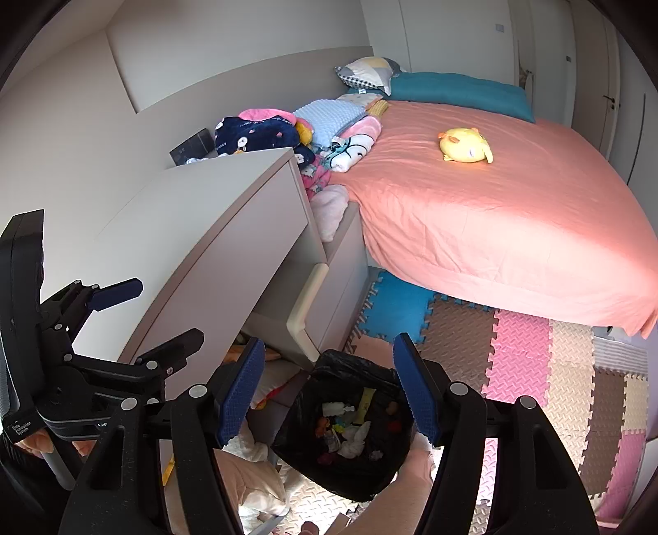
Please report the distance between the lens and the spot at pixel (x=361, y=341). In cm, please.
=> 95.5
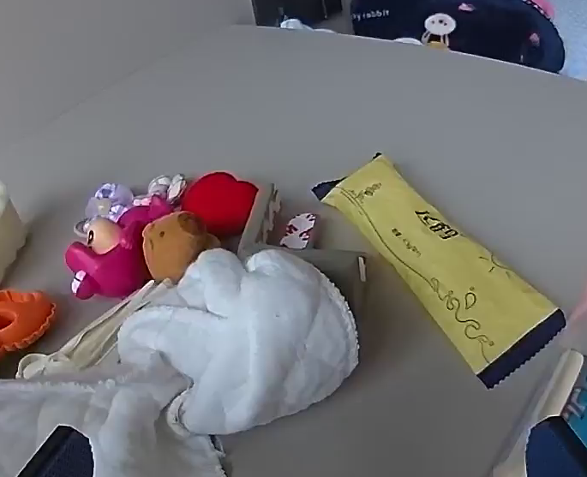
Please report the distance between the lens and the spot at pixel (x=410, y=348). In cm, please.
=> 21.4
